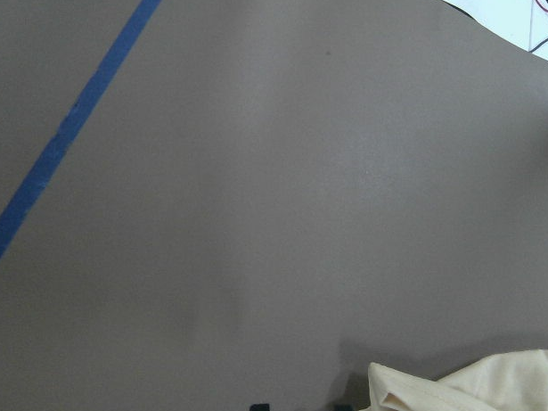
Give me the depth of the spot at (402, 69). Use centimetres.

31.5 cm, roughly.

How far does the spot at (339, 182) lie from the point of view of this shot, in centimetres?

The depth is 26.6 cm.

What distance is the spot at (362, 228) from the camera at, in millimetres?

Roughly 262 mm from the viewpoint.

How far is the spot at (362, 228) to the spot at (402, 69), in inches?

Estimated: 5.4 in.

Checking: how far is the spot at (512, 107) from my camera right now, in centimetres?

About 34.6 cm.

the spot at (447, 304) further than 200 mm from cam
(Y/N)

Y.

